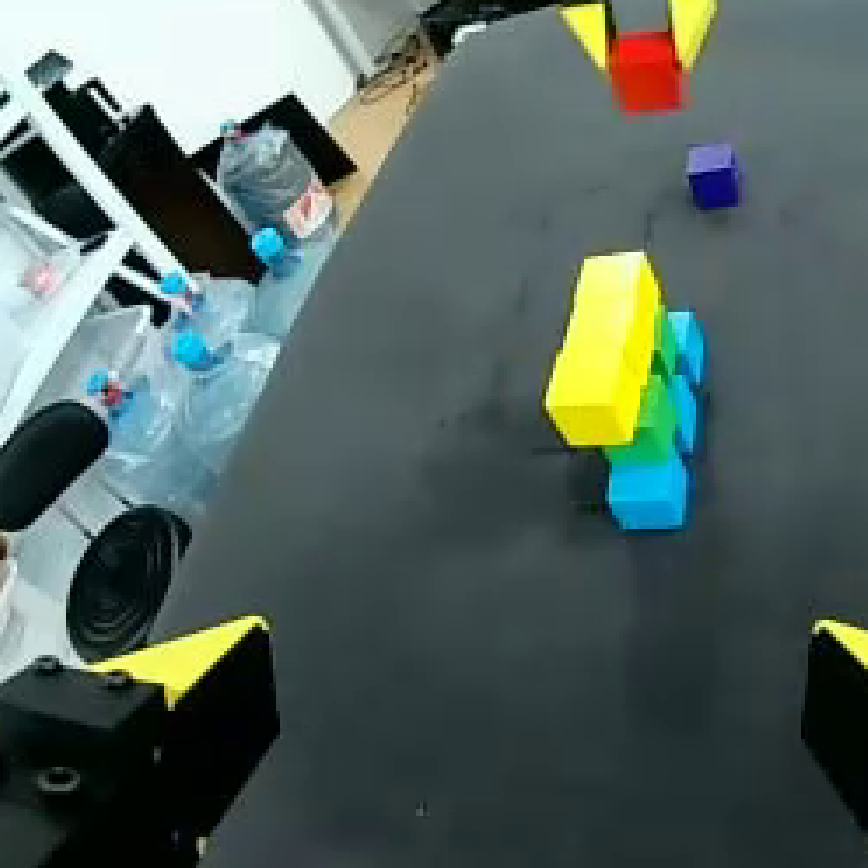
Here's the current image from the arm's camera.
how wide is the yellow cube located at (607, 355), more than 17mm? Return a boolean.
True
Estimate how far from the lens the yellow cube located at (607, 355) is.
About 314mm
